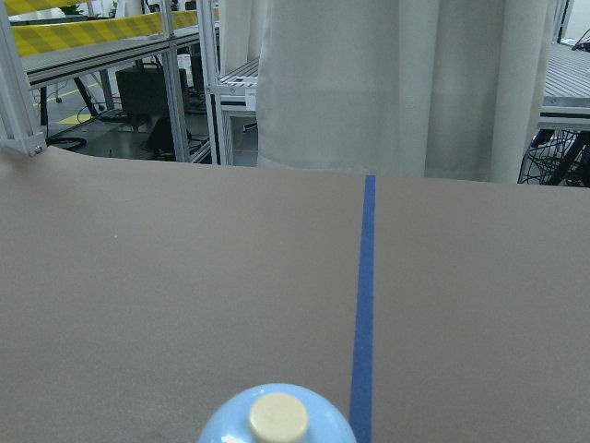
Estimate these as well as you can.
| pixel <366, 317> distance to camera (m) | 0.258 |
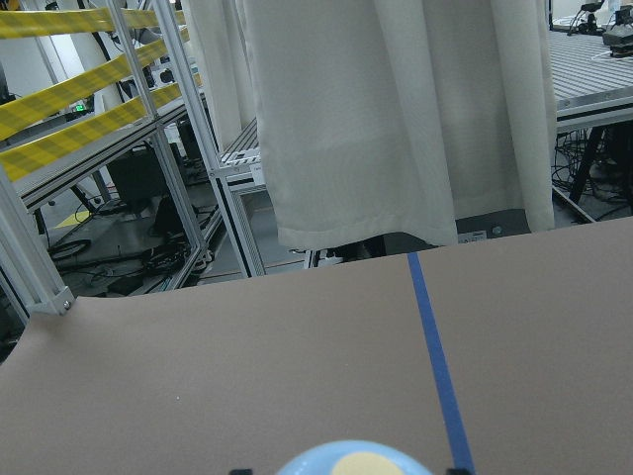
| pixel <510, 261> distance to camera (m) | 0.413 |
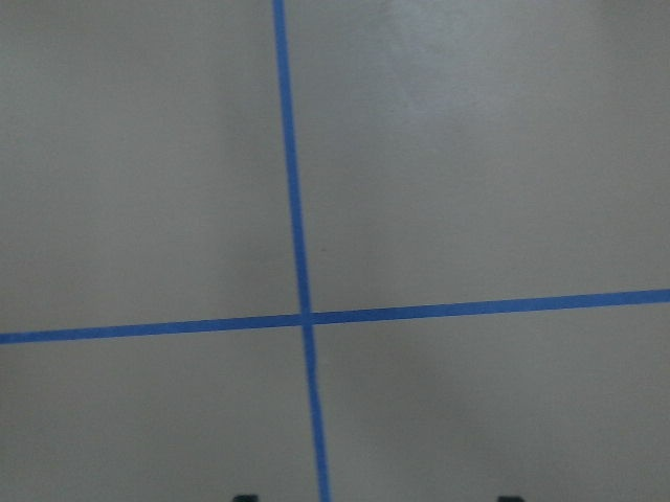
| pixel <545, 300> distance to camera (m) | 0.389 |
